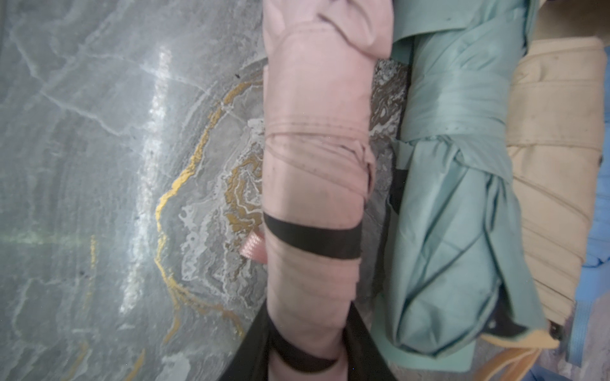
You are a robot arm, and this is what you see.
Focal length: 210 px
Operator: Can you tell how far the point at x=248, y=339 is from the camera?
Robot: 71mm
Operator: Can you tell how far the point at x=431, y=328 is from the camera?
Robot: 83mm
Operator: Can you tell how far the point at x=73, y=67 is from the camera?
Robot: 85mm
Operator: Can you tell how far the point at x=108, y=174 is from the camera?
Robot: 90mm
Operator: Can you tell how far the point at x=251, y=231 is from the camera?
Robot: 107mm
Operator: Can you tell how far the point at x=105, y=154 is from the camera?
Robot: 90mm
